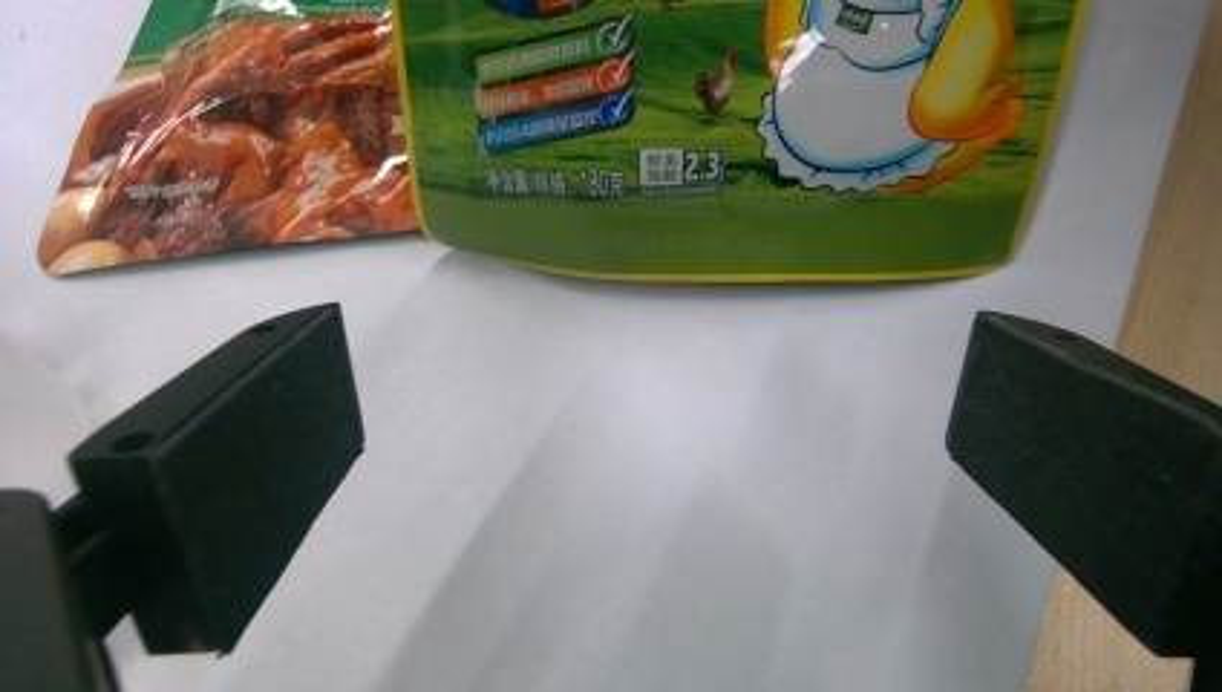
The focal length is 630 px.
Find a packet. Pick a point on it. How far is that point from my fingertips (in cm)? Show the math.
Where the fingertips would meet: pixel (667, 357), depth ≈ 11.2 cm
Packet: pixel (664, 139), depth ≈ 15.1 cm
Ahead = object depth - fingertip depth = 15.1 - 11.2 = 3.9 cm
Right of the fingertips ≈ 0.3 cm
Down from the fingertips ≈ -5.2 cm
Distance = √(ahead² + right² + down²) = √(3.9² + 0.3² + (-5.2)²) = 6.5 cm
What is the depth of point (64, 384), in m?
0.15
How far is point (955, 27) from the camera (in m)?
0.14
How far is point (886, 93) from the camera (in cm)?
14.8
